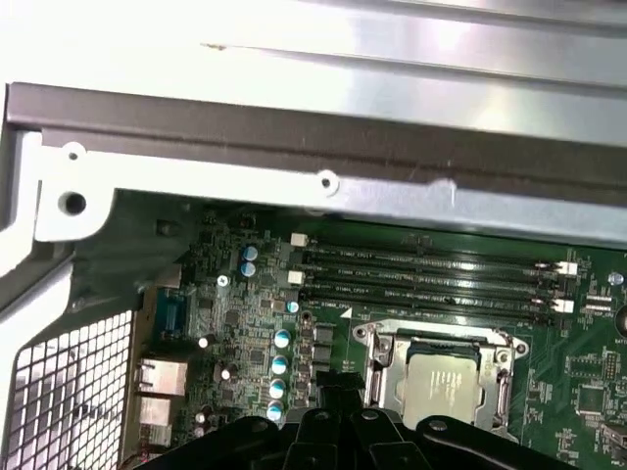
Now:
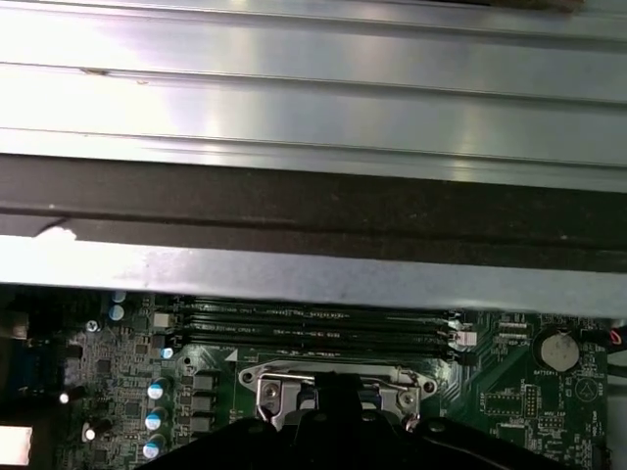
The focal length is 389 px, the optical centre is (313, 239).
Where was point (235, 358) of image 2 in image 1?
[349, 316]
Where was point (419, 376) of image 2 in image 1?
[514, 338]
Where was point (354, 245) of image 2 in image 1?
moved
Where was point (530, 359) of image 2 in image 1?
[612, 329]
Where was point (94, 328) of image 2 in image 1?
[224, 283]
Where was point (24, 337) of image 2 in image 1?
[177, 285]
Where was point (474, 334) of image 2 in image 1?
[571, 302]
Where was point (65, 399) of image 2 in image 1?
[203, 344]
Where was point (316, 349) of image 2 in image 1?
[423, 310]
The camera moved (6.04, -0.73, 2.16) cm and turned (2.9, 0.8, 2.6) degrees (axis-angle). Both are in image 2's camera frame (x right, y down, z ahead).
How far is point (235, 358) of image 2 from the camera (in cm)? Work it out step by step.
Match in image 1: (349, 316)
Lens distortion: small
Without the rotation = (349, 316) rotated by (-2.9, -0.8, -2.6) degrees = (348, 335)
Parallax in x = 348 − 235 = 113 px
Pixels from centre = 348 − 313 = 35 px
Depth = (focal length × move right − pixels from centre × move ahead) ÷ parallax = (389 × 6.04 − 35 × 2.16) ÷ 113 = (2349.56 − 75.6) ÷ 113 = 2273.96 ÷ 113 = 20.1 cm
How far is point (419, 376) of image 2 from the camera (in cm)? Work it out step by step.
Match in image 1: (514, 338)
Lens distortion: small
Without the rotation = (514, 338) rotated by (-2.9, -0.8, -2.6) degrees = (515, 349)
Parallax in x = 515 − 419 = 96 px
Pixels from centre = 515 − 313 = 202 px
Depth = (focal length × move right − pixels from centre × move ahead) ÷ parallax = (389 × 6.04 − 202 × 2.16) ÷ 96 = (2349.56 − 436.32) ÷ 96 = 1913.24 ÷ 96 = 19.9 cm
